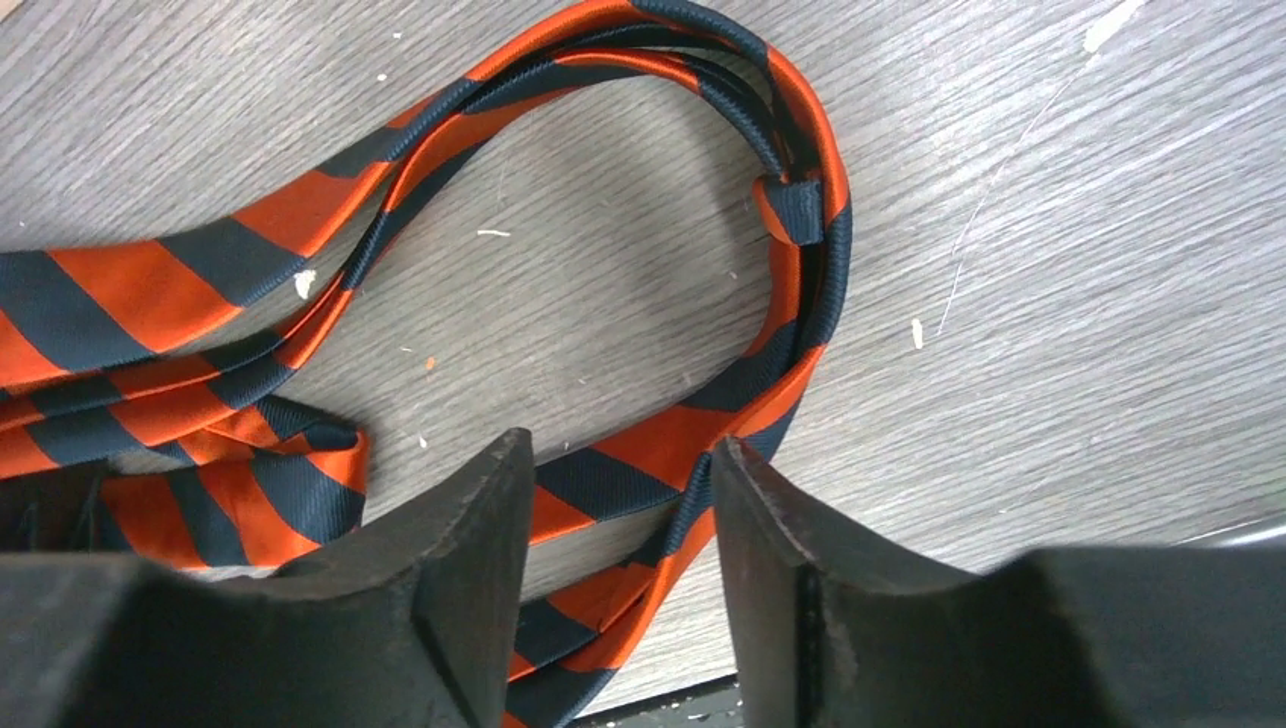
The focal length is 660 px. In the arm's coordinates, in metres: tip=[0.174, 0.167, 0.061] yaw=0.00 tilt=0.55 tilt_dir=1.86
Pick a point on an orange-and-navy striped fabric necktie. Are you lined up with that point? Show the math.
Orange-and-navy striped fabric necktie: at (105, 307)
Where the gripper would land: (654, 372)
Gap right in the picture ≈ -0.155 m
Gap up in the picture ≈ 0.022 m
Picture right, in the arm's axes = (cos(yaw), sin(yaw)) = (cos(0.00), sin(0.00)) = (1.000, 0.000)
Picture up, in the arm's axes = (-sin(yaw), cos(yaw)) = (0.000, 1.000)
Move = gap right * picture right + gap up * picture up = -0.155 * (1.000, 0.000) + 0.022 * (0.000, 1.000) = (-0.155, 0.022) m
Target = tip + move = (0.174, 0.167) + (-0.155, 0.022) = (0.019, 0.189) m
Distance to move = sqrt((-0.155)^2 + 0.022^2) = 0.157 m
Lined up (within 0.02 m)? 0.157 >= 0.02, so no
